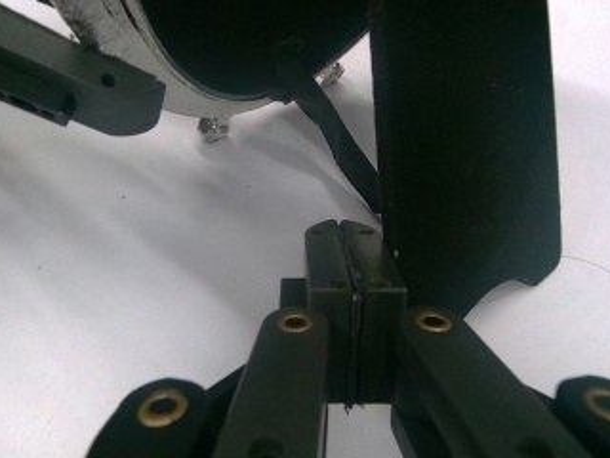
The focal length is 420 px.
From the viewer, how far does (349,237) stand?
9.3cm

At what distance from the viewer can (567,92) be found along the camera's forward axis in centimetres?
17.9

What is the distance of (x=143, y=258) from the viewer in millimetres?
132

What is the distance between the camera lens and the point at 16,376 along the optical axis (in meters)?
0.111

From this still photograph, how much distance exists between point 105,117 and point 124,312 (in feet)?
0.188

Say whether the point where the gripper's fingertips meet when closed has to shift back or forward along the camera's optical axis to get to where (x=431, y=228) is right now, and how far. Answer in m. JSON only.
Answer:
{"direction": "back", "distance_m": 0.022}

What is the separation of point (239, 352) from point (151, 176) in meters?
0.074

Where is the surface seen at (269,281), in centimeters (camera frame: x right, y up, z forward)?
(-1.1, -1.6, 12.8)

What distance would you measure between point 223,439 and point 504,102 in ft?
0.353

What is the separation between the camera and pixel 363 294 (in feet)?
0.241

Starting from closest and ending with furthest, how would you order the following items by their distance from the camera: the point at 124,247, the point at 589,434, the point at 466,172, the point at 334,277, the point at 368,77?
1. the point at 589,434
2. the point at 334,277
3. the point at 466,172
4. the point at 124,247
5. the point at 368,77

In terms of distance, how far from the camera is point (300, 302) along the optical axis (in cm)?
8.2

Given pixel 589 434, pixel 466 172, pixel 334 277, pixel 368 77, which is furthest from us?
pixel 368 77

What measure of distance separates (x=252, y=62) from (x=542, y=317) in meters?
0.119

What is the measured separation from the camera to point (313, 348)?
62 mm

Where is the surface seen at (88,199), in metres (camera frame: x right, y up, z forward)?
(-0.076, 0.010, 0.145)

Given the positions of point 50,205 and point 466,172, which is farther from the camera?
point 50,205

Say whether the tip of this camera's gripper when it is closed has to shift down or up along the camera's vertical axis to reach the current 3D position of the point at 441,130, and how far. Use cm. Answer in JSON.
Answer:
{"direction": "up", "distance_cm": 3.3}

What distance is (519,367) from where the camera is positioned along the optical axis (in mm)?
114

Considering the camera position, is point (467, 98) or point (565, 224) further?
point (565, 224)

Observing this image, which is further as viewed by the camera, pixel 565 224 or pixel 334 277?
pixel 565 224

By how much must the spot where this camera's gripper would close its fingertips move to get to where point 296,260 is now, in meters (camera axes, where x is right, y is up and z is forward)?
(-0.011, -0.001, 0.020)

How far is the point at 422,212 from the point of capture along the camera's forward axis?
0.293ft

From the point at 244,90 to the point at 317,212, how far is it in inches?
1.82

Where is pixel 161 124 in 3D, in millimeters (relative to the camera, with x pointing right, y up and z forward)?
(-57, 41, 164)

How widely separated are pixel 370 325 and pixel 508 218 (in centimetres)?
6.7

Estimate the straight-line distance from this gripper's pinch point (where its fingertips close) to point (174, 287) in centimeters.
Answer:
5.1
